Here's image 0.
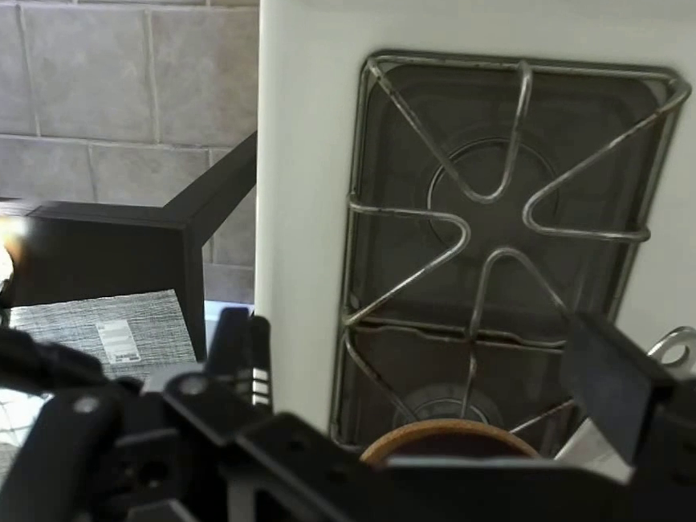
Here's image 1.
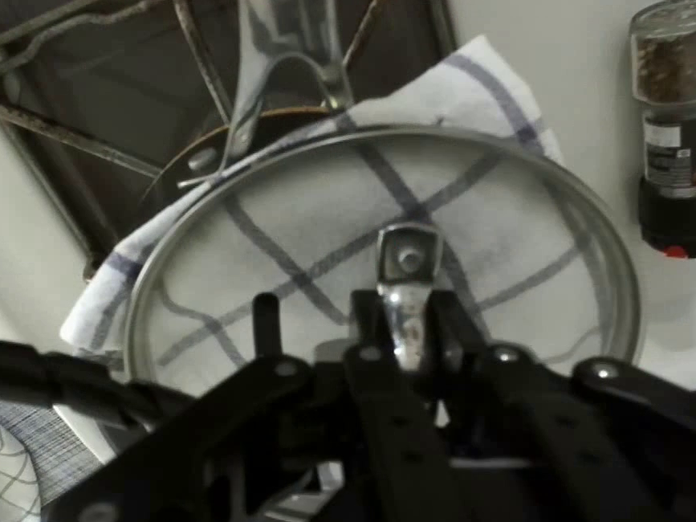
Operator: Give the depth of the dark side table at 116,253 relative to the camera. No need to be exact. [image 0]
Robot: 0.69 meters.
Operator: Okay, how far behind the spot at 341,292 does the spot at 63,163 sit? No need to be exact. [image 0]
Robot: 0.96 meters.
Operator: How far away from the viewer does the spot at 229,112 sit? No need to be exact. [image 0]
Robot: 1.38 meters.
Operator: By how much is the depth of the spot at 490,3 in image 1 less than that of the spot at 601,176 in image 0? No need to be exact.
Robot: 0.16 meters.
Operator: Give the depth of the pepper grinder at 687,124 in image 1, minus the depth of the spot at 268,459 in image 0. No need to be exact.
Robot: 0.20 meters.
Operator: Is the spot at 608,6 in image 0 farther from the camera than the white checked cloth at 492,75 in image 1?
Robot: Yes.
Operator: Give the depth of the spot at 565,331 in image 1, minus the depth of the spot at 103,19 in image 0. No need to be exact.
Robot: -1.12 meters.
